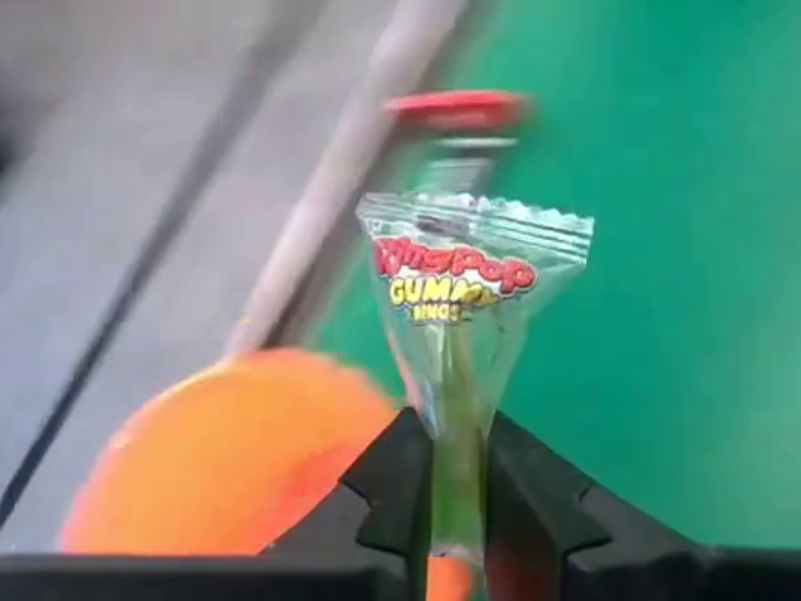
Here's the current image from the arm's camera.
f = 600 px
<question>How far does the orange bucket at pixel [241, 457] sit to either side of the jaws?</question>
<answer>left by 9.2 centimeters</answer>
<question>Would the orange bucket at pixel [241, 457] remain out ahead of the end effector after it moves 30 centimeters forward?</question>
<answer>no</answer>
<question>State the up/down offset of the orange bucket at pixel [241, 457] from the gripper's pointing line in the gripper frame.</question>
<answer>down by 10.8 centimeters</answer>
